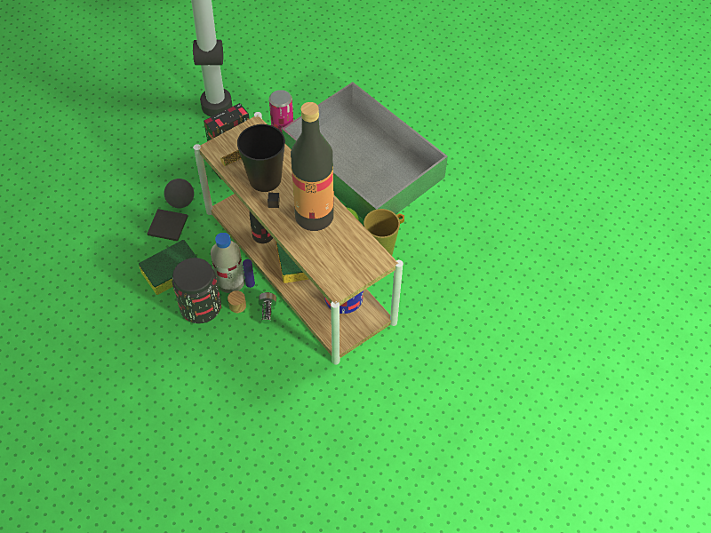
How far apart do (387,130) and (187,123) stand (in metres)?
0.486

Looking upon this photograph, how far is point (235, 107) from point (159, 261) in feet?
1.244

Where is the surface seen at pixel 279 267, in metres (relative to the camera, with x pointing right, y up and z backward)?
(-0.164, -0.003, -2.006)

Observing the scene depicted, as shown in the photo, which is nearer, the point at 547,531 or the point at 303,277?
the point at 547,531

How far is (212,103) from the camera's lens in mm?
2245

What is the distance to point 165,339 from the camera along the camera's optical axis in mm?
1924

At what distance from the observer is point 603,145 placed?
7.320 ft

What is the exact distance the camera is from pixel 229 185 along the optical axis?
187.3cm

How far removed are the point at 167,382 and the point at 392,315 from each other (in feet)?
1.554

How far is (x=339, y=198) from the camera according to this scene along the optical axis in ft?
6.989

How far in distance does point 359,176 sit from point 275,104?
252mm

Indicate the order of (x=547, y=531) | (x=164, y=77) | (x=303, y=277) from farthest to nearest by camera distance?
(x=164, y=77)
(x=303, y=277)
(x=547, y=531)

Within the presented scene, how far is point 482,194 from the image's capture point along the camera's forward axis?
2143mm

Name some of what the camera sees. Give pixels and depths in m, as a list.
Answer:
- bolt (267, 306): 1.939 m
- tile (167, 225): 2.077 m

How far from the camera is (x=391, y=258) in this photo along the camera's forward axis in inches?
69.84

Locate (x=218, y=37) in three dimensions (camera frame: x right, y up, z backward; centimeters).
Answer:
(-35.7, 59.4, -242.2)

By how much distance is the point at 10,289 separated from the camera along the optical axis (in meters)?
1.988

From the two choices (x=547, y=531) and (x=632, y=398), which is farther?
(x=632, y=398)
